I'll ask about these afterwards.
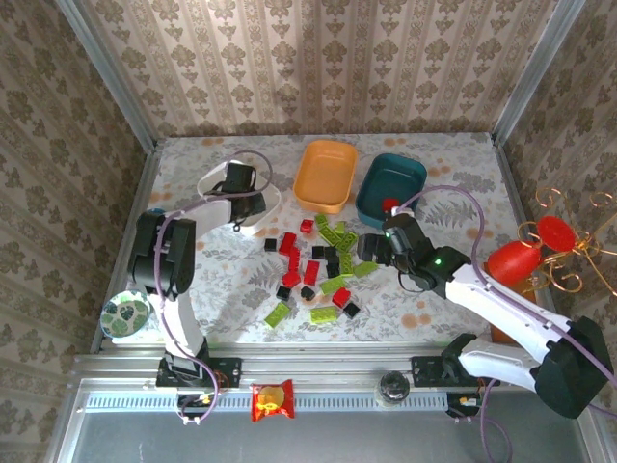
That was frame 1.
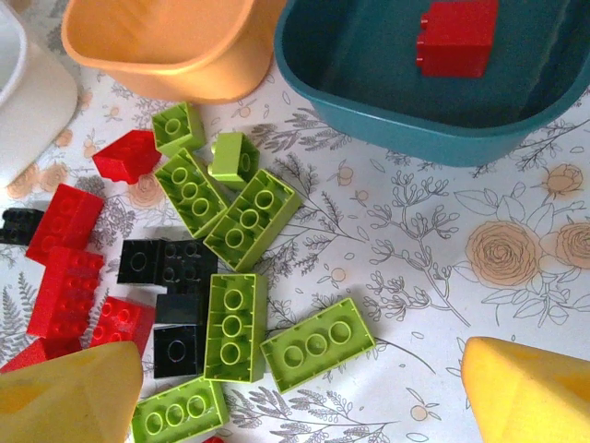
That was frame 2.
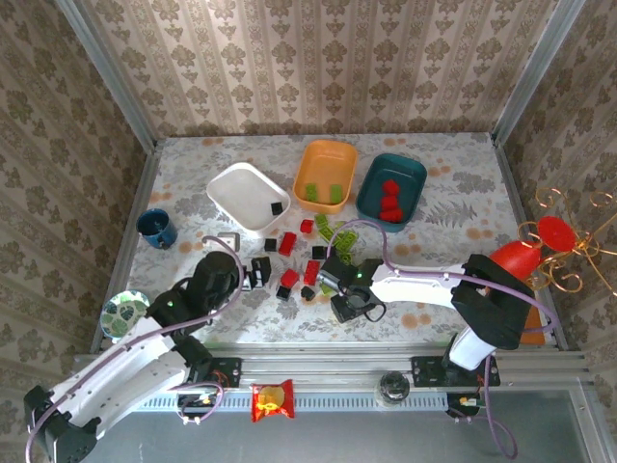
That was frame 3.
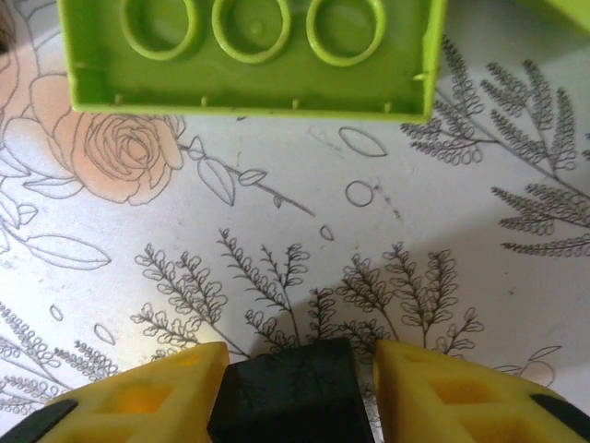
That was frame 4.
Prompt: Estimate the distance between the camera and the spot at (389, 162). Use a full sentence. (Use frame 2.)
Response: The scene depth at the spot at (389, 162) is 24.1 cm.

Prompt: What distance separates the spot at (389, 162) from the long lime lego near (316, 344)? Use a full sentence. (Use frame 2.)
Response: The spot at (389, 162) and the long lime lego near (316, 344) are 12.6 cm apart.

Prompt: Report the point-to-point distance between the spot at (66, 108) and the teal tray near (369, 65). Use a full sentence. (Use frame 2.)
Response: A string stretched from the spot at (66, 108) to the teal tray near (369, 65) would measure 27.1 cm.

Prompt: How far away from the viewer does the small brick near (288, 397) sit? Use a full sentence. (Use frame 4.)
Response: Looking through the camera, the small brick near (288, 397) is about 7.3 cm away.

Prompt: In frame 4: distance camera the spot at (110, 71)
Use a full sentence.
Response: Seen from the camera, the spot at (110, 71) lies at a depth of 6.5 cm.

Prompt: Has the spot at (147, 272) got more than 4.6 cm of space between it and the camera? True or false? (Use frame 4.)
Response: True

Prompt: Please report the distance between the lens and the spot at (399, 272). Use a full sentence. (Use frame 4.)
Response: Looking through the camera, the spot at (399, 272) is about 8.6 cm away.

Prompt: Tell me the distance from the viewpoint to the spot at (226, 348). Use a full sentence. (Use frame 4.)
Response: The estimated depth of the spot at (226, 348) from the camera is 8.6 cm.

